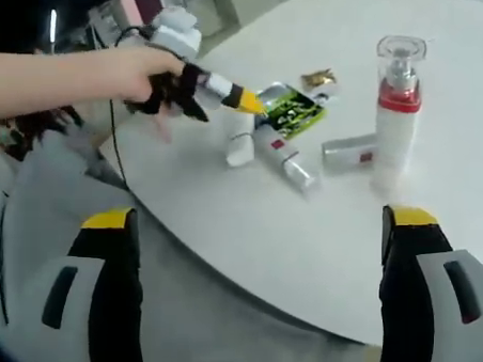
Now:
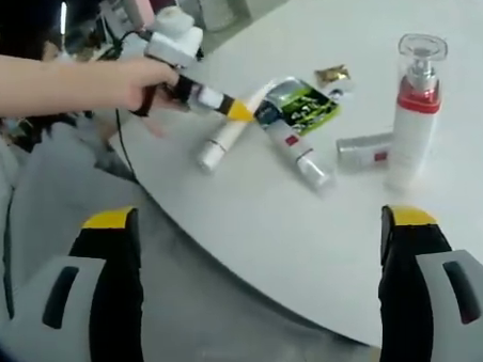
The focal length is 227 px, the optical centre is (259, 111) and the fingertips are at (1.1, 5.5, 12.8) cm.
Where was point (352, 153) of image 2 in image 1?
[337, 154]
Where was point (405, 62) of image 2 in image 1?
[385, 64]
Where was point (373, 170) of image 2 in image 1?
[358, 171]
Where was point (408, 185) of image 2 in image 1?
[395, 185]
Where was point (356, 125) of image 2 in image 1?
[341, 127]
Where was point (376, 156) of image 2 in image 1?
[362, 157]
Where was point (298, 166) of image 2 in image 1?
[284, 168]
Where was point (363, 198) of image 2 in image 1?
[349, 199]
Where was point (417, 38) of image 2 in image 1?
[397, 40]
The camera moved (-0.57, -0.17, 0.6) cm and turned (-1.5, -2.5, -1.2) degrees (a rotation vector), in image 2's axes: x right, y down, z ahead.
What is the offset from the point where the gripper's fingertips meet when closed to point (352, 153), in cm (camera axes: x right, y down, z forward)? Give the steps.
Same point in image 1: (337, 154)
Lens distortion: small
Corrected for the turn = (337, 154) rotated by (1.5, 2.5, 1.2) degrees = (347, 150)
Parallax in x = 347 - 352 = -5 px, too small to triangulate
Depth by eye ~ 25.2 cm
Right of the camera ~ 11.1 cm
Down from the camera ~ 5.0 cm
From the fingertips = (right, down, depth) - fingertips = (11.1, 5.0, 25.2) - (1.1, 5.5, 12.8) = (10.0, -0.5, 12.4) cm
Between the fingers? no
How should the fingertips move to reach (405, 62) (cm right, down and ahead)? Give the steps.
Same point in image 1: (385, 64)
Lens distortion: too large to triangulate
Depth by eye ~ 14.3 cm
Right of the camera ~ 11.1 cm
Down from the camera ~ -3.7 cm
From the fingertips = (right, down, depth) - fingertips = (11.1, -3.7, 14.3) - (1.1, 5.5, 12.8) = (10.0, -9.2, 1.5) cm
Between the fingers? no
